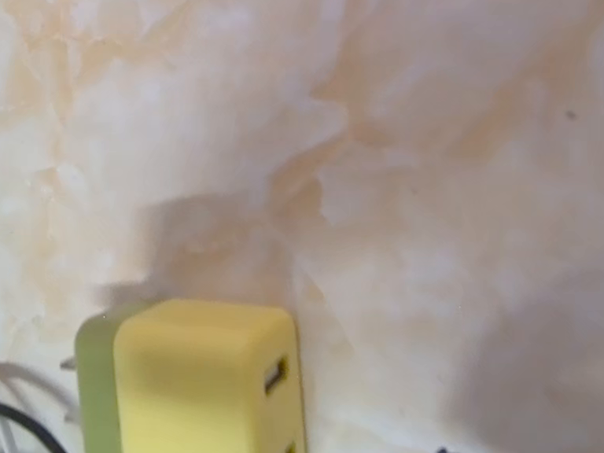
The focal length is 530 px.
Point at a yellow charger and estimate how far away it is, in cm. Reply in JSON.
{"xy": [189, 372], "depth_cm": 10.9}
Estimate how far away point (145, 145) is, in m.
0.144
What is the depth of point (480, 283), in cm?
10.5
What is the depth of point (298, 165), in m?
0.122
